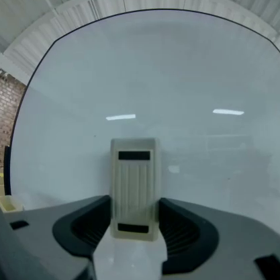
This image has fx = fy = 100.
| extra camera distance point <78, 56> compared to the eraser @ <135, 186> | 12.1 cm. |
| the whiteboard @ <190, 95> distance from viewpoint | 15.1 cm. |
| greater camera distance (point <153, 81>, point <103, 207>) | Point <153, 81>. |
